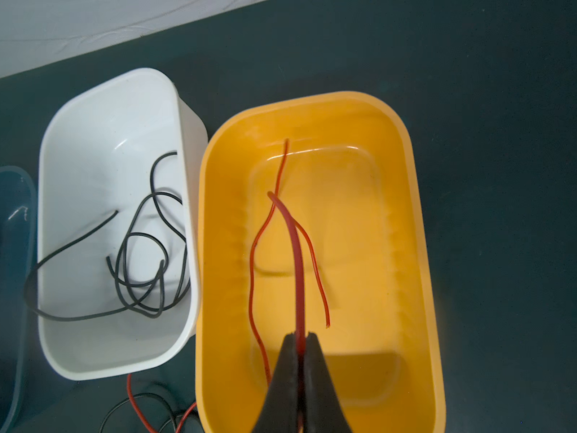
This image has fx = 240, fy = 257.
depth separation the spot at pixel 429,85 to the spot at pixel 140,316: 35 millimeters
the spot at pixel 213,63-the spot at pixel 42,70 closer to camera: the spot at pixel 213,63
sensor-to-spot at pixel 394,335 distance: 205 millimeters
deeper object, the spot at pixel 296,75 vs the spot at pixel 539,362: the spot at pixel 296,75
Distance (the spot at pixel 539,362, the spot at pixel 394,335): 107 millimeters
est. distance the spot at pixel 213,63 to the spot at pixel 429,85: 248 millimeters
